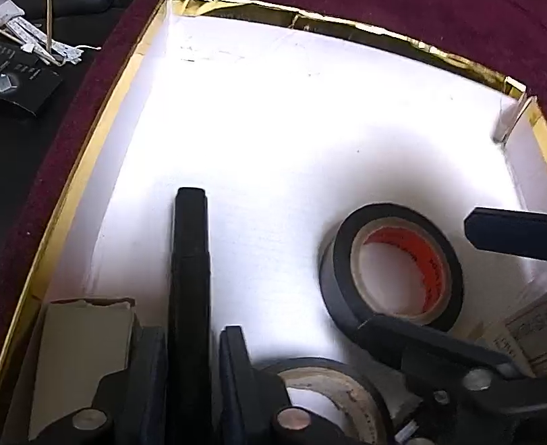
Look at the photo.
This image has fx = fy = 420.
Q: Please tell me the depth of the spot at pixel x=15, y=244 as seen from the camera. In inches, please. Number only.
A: 6
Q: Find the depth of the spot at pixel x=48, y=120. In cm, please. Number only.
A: 60
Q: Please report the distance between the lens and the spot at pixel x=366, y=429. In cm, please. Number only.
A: 12
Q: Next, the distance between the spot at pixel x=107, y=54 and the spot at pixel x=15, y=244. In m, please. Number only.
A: 0.13
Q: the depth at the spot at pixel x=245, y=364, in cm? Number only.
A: 10
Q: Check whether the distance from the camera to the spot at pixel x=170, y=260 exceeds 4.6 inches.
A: yes
